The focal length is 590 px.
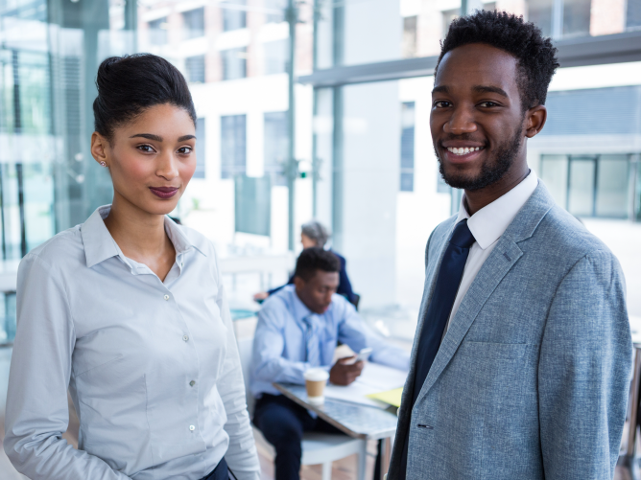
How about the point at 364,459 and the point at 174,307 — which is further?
the point at 364,459

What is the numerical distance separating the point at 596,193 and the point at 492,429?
417 cm

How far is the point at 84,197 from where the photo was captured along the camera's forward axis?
18.6ft

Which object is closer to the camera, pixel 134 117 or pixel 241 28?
pixel 134 117

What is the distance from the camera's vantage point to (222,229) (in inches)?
250

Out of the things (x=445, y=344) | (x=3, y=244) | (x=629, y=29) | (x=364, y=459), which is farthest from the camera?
(x=3, y=244)

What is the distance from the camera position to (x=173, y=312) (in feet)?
4.10

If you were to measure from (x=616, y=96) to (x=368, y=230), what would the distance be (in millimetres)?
2973

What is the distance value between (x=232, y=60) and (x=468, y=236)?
5.71 m

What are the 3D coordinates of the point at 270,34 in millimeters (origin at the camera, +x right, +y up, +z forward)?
(-556, 2279, 6505)

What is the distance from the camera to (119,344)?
1166 millimetres

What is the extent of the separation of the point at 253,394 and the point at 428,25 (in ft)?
13.5

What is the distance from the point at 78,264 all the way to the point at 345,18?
5.91m

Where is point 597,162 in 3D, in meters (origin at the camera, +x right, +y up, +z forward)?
(2.19, 0.61, 4.63)

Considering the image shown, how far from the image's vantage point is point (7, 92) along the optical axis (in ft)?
17.8

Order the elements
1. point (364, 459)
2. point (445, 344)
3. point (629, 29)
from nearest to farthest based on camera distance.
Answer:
1. point (445, 344)
2. point (364, 459)
3. point (629, 29)

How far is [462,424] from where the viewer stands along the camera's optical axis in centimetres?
103

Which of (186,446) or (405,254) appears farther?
(405,254)

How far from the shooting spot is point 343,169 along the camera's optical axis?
22.0 ft

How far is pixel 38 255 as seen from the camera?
114 cm

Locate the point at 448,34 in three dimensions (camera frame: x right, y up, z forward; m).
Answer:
(0.25, 0.40, 1.15)

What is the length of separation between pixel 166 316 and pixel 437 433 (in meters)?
0.59

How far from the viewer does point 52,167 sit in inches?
222
